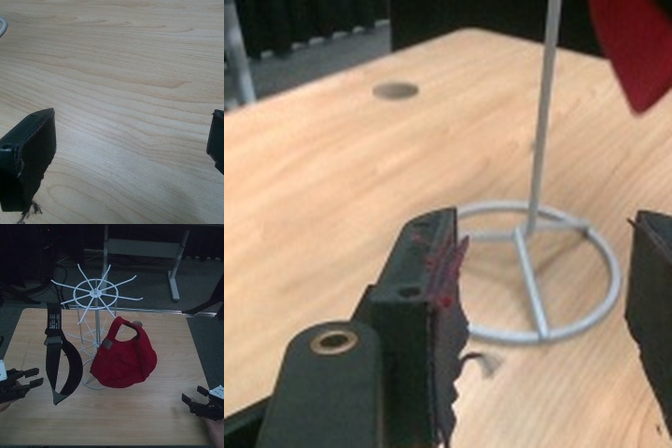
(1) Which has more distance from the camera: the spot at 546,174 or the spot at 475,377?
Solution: spot at 546,174
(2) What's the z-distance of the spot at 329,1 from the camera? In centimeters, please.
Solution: 257.6
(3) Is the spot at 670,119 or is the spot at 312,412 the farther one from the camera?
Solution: spot at 670,119
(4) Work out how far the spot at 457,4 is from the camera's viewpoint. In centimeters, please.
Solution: 161.1
